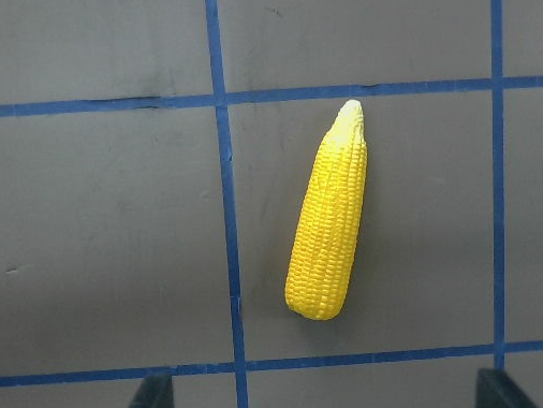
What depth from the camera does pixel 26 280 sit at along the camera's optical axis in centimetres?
44.0

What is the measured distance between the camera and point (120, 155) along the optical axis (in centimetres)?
42.7

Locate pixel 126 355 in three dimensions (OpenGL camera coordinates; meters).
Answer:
(-0.130, -0.136, -0.448)

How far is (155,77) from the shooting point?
420 mm

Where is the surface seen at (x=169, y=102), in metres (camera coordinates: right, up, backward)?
(-0.087, 0.086, -0.422)

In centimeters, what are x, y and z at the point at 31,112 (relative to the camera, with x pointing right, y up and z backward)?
(-20.2, 7.7, -42.3)

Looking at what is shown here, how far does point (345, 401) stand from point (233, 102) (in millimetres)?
287

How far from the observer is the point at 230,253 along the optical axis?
438 mm

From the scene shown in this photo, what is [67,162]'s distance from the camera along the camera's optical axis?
0.428 metres

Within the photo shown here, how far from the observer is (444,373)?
17.80 inches

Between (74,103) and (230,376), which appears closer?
(74,103)

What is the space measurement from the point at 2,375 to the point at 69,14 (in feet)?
1.052

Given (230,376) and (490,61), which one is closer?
(490,61)

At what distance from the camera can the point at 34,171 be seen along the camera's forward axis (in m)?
0.428

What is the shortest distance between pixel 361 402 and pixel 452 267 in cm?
14.9

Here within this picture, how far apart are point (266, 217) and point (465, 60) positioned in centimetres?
21.7

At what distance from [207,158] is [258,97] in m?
0.068

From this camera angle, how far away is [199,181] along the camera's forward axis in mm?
430

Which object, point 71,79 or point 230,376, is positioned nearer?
point 71,79

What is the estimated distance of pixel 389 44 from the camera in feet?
1.369

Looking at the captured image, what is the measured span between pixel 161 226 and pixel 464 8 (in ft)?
1.043
